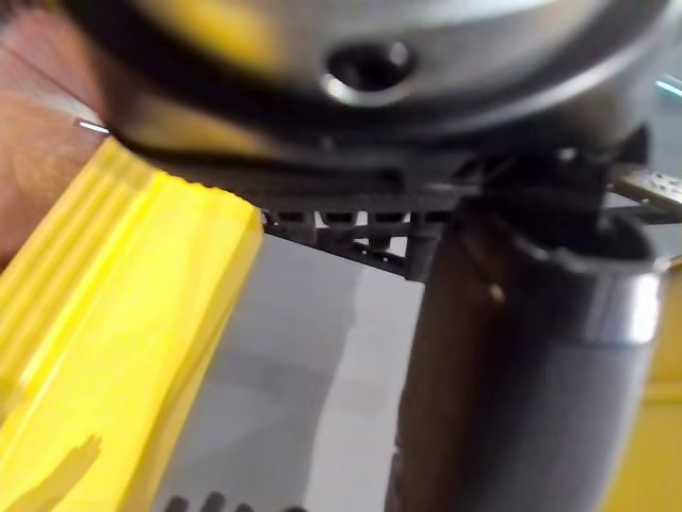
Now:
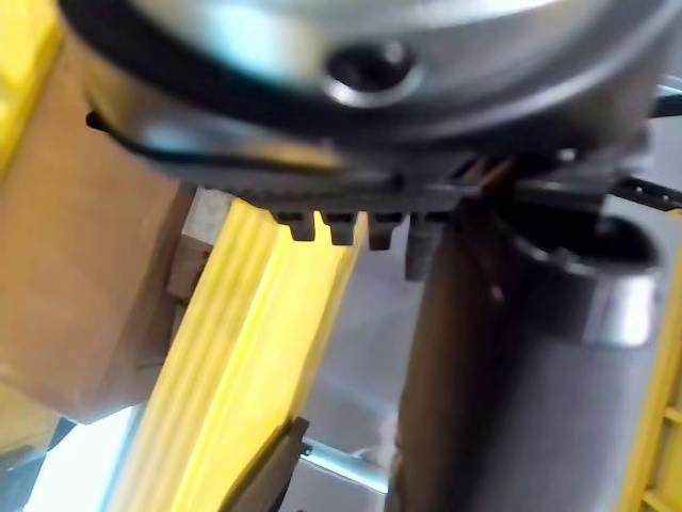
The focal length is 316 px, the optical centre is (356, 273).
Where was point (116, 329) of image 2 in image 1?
out of view
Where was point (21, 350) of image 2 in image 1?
out of view
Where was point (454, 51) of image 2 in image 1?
moved
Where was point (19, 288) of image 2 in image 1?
out of view
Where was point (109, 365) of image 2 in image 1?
out of view
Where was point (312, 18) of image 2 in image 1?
moved
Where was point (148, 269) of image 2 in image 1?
out of view
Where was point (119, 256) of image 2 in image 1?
out of view
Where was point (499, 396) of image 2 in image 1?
on the gripper
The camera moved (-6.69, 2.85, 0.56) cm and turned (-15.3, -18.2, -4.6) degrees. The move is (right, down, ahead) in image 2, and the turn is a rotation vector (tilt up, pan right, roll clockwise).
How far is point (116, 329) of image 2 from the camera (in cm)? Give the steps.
In image 1: out of view, so can't triangulate
Depth by eye ≈ 45.8 cm
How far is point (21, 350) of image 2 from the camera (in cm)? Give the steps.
In image 1: out of view, so can't triangulate
Depth by eye ≈ 47.0 cm
